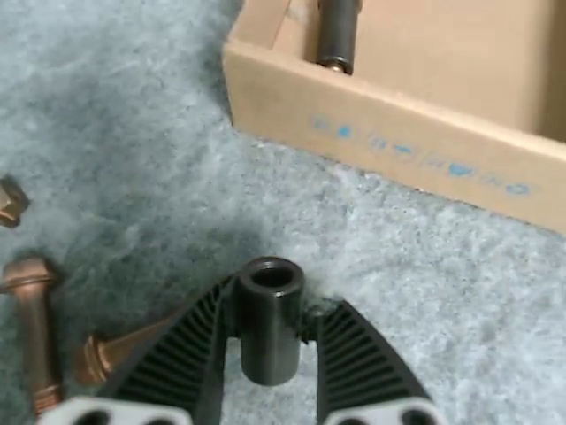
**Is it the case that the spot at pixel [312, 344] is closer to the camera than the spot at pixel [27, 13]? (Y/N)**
Y

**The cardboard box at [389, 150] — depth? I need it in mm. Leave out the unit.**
151

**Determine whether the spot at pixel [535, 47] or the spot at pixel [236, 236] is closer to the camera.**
spot at pixel [236, 236]

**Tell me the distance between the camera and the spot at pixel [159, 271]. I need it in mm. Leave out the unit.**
155

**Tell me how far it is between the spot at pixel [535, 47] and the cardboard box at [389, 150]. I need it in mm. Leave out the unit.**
118

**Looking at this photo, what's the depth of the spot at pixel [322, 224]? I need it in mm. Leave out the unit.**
165

